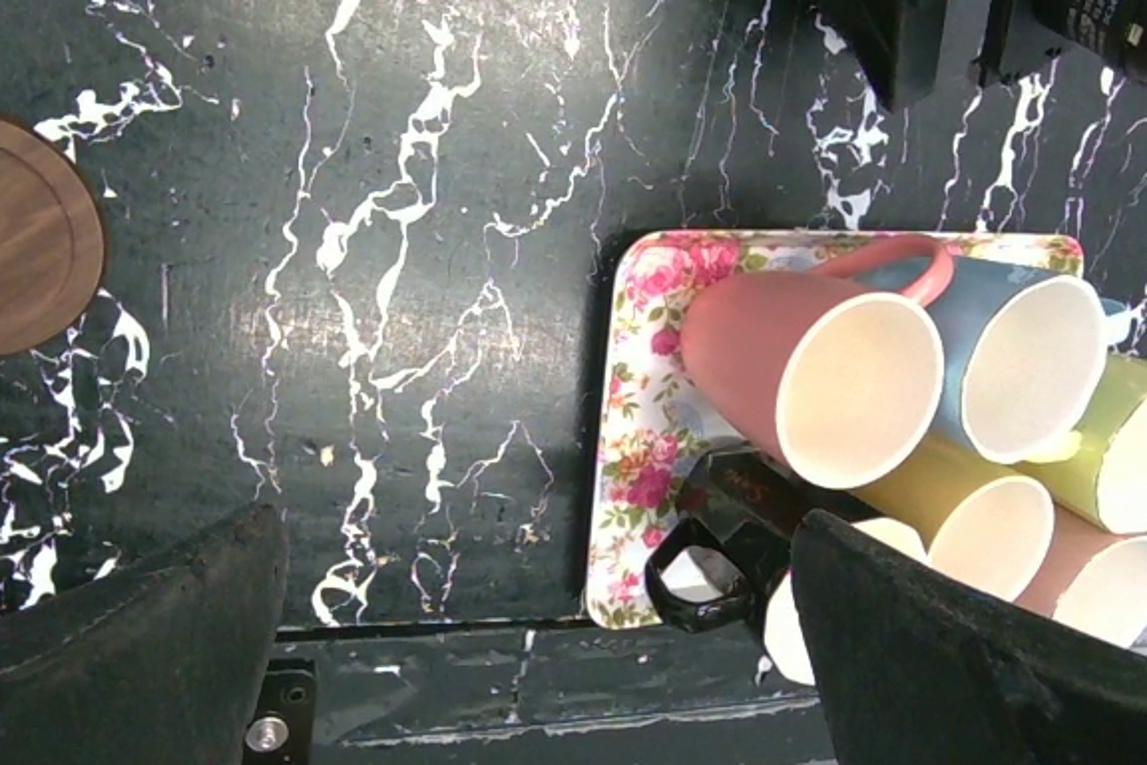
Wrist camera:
After flipping this image so top swaps with bottom, is the pink cup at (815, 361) on the left or right?
1) left
2) right
2)
If this photo were rotated 180 degrees, would the pink cup end up right of centre?
1) no
2) yes
1)
